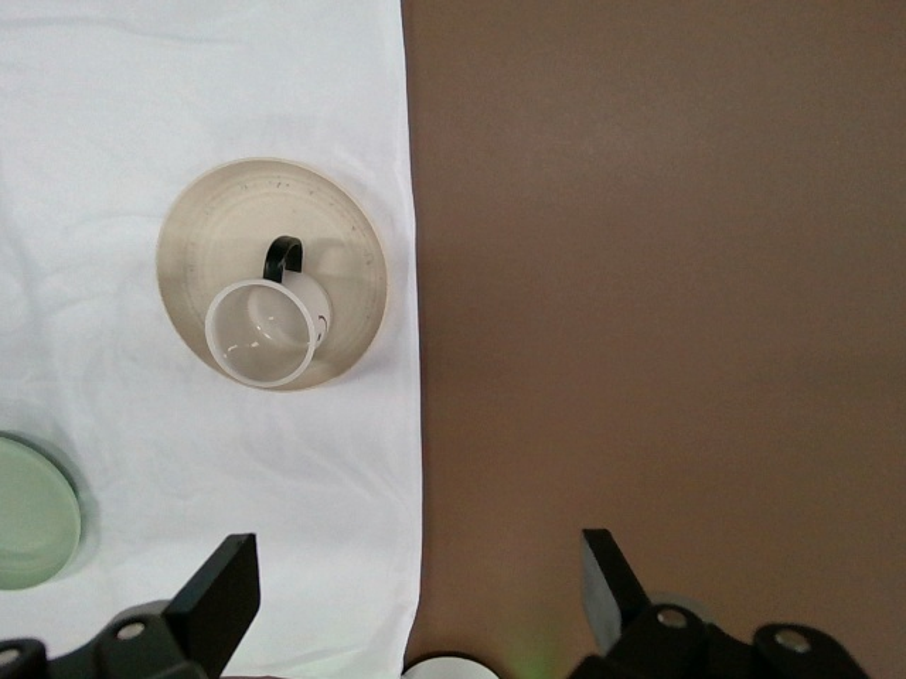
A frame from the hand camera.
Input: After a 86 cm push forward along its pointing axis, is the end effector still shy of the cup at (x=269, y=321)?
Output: no
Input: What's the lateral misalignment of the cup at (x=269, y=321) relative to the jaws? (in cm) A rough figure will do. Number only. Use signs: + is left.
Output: 17
